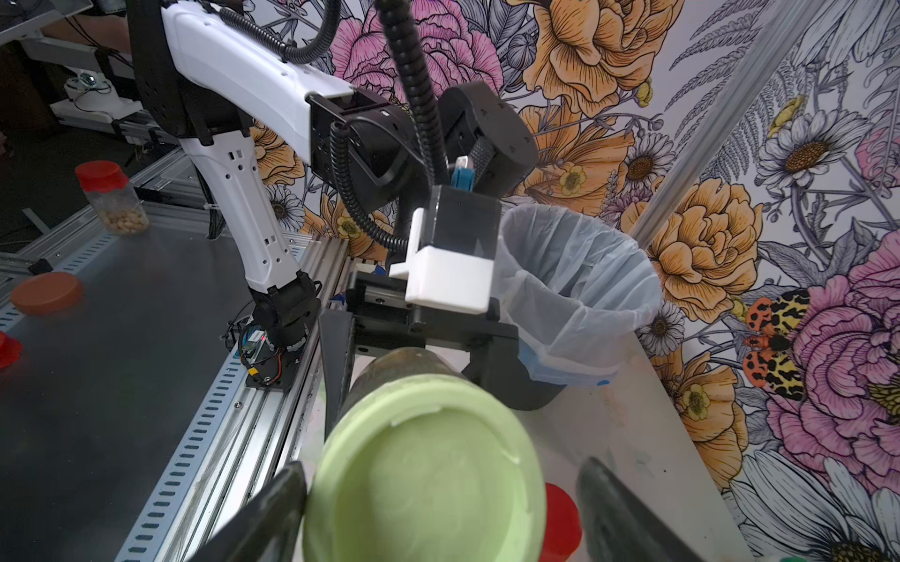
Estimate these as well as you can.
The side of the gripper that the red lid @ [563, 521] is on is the right.
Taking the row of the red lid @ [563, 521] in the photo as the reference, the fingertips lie above it.
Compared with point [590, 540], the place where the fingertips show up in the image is higher.
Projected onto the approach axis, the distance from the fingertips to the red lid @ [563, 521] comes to 14.4 cm.
